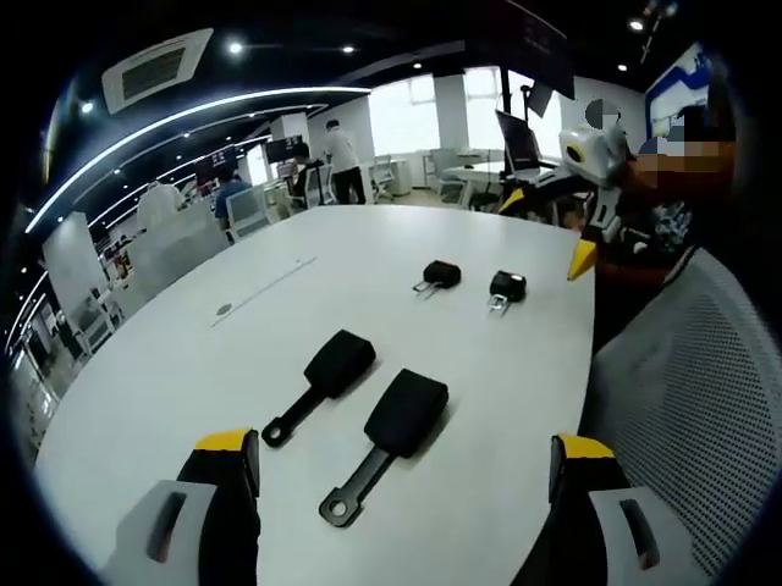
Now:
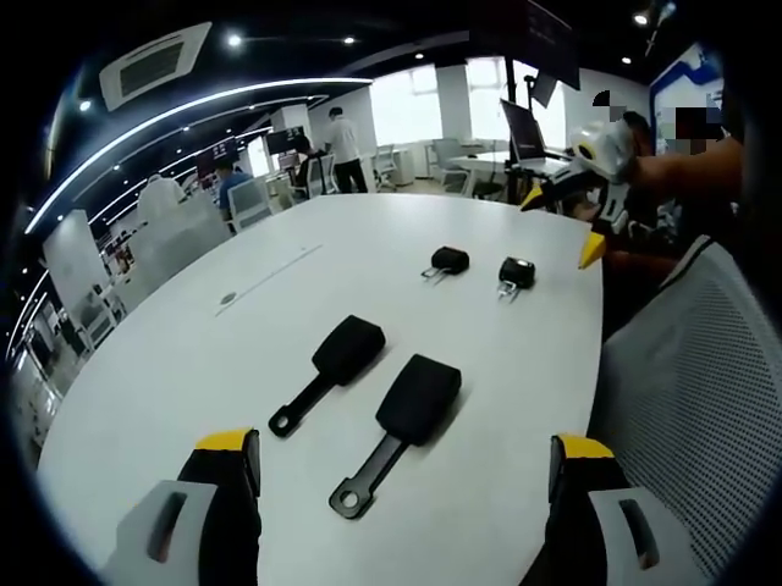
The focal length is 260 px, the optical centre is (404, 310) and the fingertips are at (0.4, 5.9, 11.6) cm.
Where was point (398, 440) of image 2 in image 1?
[386, 452]
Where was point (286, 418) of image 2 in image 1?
[278, 429]
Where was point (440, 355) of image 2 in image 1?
[427, 370]
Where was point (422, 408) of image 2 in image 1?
[409, 422]
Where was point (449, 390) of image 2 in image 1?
[435, 404]
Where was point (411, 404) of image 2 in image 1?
[398, 418]
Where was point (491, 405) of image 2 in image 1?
[479, 419]
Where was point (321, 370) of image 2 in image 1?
[313, 383]
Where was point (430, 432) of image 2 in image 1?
[417, 445]
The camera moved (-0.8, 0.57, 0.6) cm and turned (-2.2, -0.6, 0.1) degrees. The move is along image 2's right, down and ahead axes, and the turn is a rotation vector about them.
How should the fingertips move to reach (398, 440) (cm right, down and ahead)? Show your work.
In image 1: (386, 452)
Lens distortion: too large to triangulate
Estimated depth ≈ 19.5 cm
Right of the camera ≈ -0.5 cm
Down from the camera ≈ 10.7 cm
Offset = (right, down, depth) − fingertips = (-0.5, 10.7, 19.5) − (0.4, 5.9, 11.6) = (-0.9, 4.8, 7.9) cm
Would closing now pinch that exact spot? no
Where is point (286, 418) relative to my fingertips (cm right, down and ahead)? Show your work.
In image 1: (278, 429)
Lens distortion: too large to triangulate
Estimated depth ≈ 21.6 cm
Right of the camera ≈ -11.4 cm
Down from the camera ≈ 10.4 cm
Offset = (right, down, depth) − fingertips = (-11.4, 10.4, 21.6) − (0.4, 5.9, 11.6) = (-11.8, 4.5, 10.0) cm
Would closing now pinch that exact spot? no
